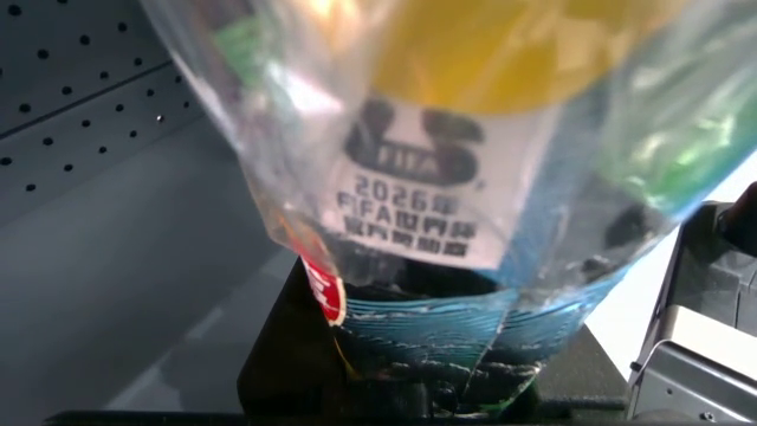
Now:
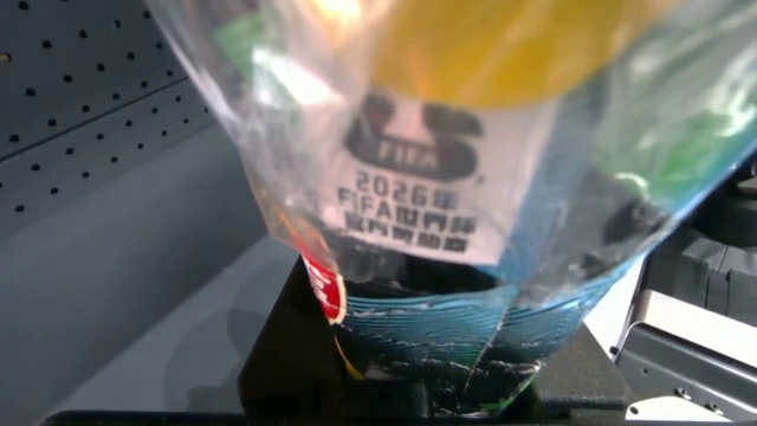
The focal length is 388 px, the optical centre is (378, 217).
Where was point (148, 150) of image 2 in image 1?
[141, 139]
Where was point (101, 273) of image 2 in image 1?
[88, 293]
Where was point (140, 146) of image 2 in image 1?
[132, 134]
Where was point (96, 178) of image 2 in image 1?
[81, 171]
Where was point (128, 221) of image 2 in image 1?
[120, 227]
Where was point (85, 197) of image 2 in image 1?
[68, 194]
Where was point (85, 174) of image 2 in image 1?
[68, 167]
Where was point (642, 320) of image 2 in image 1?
[669, 338]
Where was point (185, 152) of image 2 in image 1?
[184, 141]
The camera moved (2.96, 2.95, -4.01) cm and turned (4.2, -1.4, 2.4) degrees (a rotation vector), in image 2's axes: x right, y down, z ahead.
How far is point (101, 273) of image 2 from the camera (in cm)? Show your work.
In image 1: (88, 293)
Lens distortion: small
Without the rotation = (88, 293) rotated by (-4.2, 1.4, -2.4) degrees = (101, 333)
Parallax in y = 333 - 273 = 60 px
Pixels from centre = 333 - 217 = 116 px
Depth = (focal length * move down - pixels from centre * move ahead) / parallax = (388 * 2.95 - 116 * (-4.01)) / 60 = (1144.6 - (-465.16)) / 60 = 1609.76 / 60 = 26.8 cm
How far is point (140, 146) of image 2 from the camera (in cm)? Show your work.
In image 1: (132, 134)
Lens distortion: small
Without the rotation = (132, 134) rotated by (-4.2, 1.4, -2.4) degrees = (145, 174)
Parallax in y = 174 - 146 = 28 px
Pixels from centre = 174 - 217 = -43 px
Depth = (focal length * move down - pixels from centre * move ahead) / parallax = (388 * 2.95 - (-43) * (-4.01)) / 28 = (1144.6 - 172.43) / 28 = 972.17 / 28 = 34.7 cm
